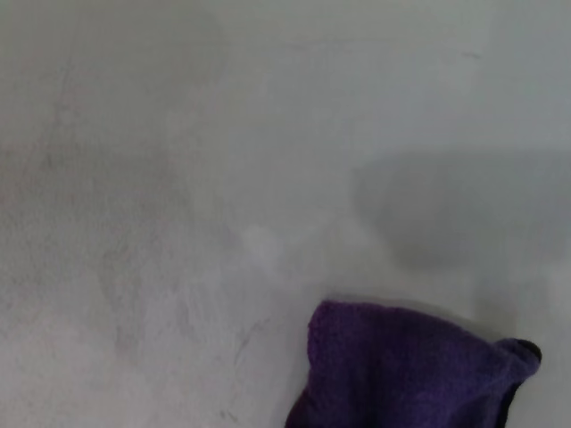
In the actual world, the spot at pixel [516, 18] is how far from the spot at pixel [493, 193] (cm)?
8.8 cm

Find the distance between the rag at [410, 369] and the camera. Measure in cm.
18.7 cm

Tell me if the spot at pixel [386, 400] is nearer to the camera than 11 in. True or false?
true

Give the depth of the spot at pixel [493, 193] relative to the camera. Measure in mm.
230 mm

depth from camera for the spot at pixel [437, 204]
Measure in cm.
22.6 cm

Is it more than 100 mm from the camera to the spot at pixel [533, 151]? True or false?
true

